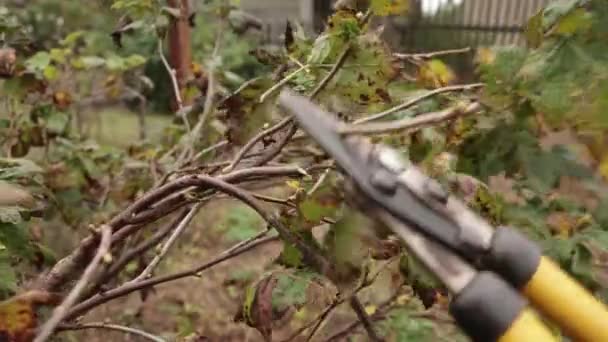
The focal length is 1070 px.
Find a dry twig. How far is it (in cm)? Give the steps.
Location: (411, 121)
Opposite edges: (340, 133), (480, 109)
Apparent span = √((480 - 340)² + (133 - 109)²) = 142 px
Physical span ≈ 10.9 cm
Depth = focal length × physical span / apparent span = 1070 × 10.9 / 142 = 82.1 cm
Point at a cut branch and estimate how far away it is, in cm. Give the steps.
Location: (164, 278)
Opposite edges: (66, 316), (276, 238)
Apparent span = √((276 - 66)² + (316 - 238)²) = 224 px
Physical span ≈ 23.5 cm
Depth = focal length × physical span / apparent span = 1070 × 23.5 / 224 = 112.3 cm
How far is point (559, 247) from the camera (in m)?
1.08
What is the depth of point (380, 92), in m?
1.15
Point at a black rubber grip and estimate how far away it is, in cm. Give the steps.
Location: (513, 256)
Opposite edges: (497, 229), (527, 282)
Apparent span = √((527 - 497)² + (282 - 229)²) = 61 px
Physical span ≈ 4.6 cm
Depth = focal length × physical span / apparent span = 1070 × 4.6 / 61 = 80.7 cm
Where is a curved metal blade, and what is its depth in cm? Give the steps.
Location: (365, 174)
Opposite edges: (279, 96), (465, 254)
Apparent span = √((465 - 279)² + (254 - 96)²) = 244 px
Physical span ≈ 18.4 cm
Depth = focal length × physical span / apparent span = 1070 × 18.4 / 244 = 80.7 cm
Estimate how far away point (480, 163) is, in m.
1.12
